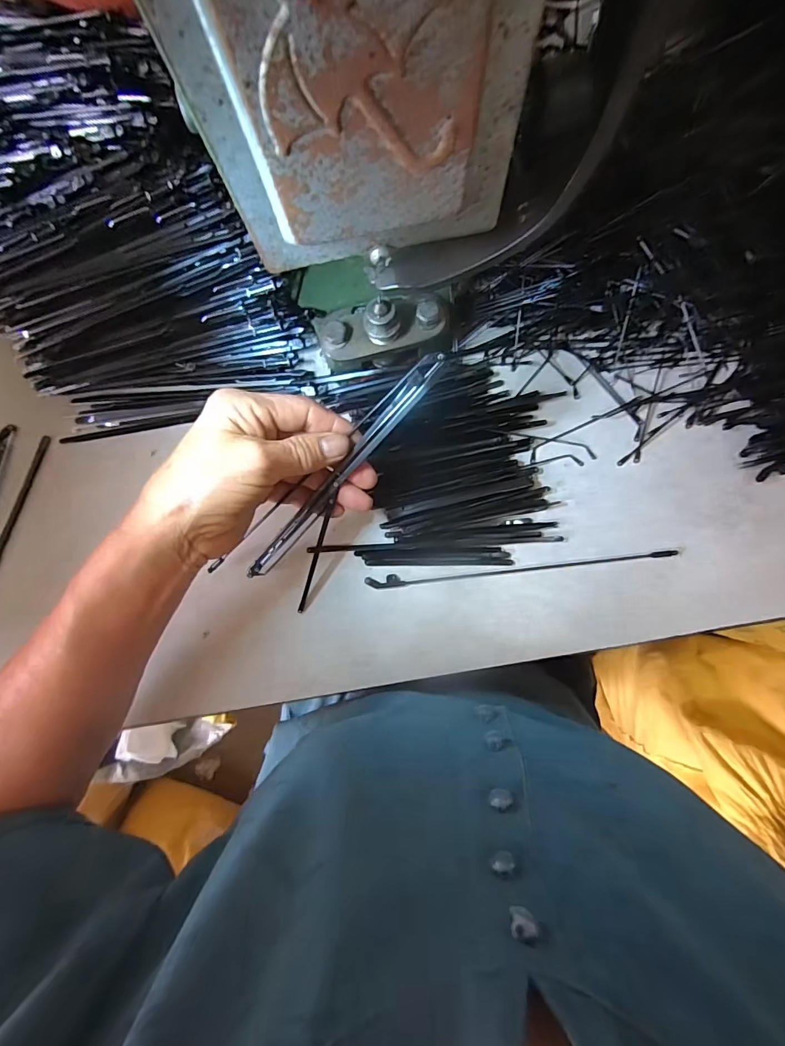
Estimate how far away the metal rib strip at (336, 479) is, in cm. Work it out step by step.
Edges: (439, 355), (248, 576)
Physical span ≈ 17.3 cm
Span in pixels = sqrt((439 - 248)^2 + (576 - 355)^2) = 292 px
Focal length ≈ 440 px
Depth = focal length * physical span / span in pixels = 440 * 17.3 / 292 = 26.1 cm
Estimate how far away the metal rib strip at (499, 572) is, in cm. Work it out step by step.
Edges: (364, 584), (678, 550)
Physical span ≈ 21.1 cm
Span in pixels = sqrt((678 - 364)^2 + (584 - 550)^2) = 316 px
Depth = focal length * physical span / span in pixels = 440 * 21.1 / 316 = 29.4 cm
